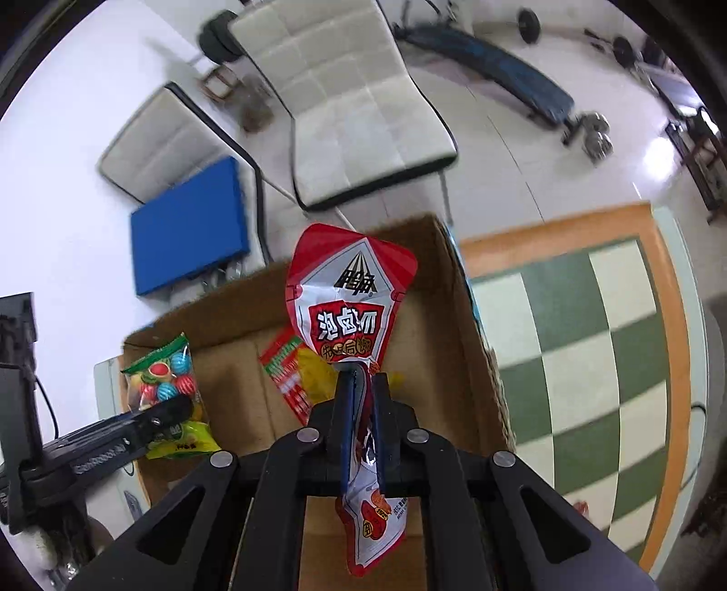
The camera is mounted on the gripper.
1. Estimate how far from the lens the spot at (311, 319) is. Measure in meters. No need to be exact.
Approximately 0.12 m.
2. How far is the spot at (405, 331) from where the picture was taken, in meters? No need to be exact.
0.23 m, roughly.
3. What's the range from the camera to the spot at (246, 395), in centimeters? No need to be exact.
Around 27 cm.
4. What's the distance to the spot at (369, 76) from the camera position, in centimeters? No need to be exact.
It's about 62 cm away.
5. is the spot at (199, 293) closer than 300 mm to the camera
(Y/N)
N
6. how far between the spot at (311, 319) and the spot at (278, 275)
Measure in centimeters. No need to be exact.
I'd say 6 cm.
